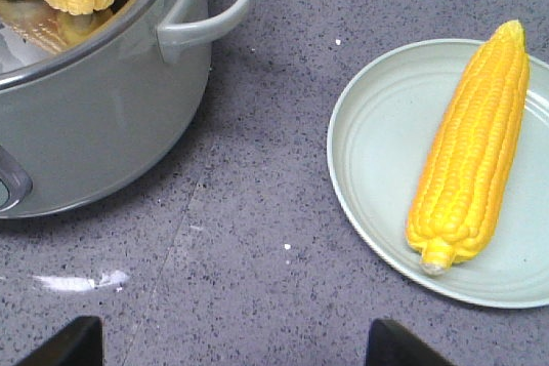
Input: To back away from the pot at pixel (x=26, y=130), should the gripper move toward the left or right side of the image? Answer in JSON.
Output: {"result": "right"}
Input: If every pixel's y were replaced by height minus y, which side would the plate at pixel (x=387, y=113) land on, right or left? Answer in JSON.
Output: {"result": "right"}
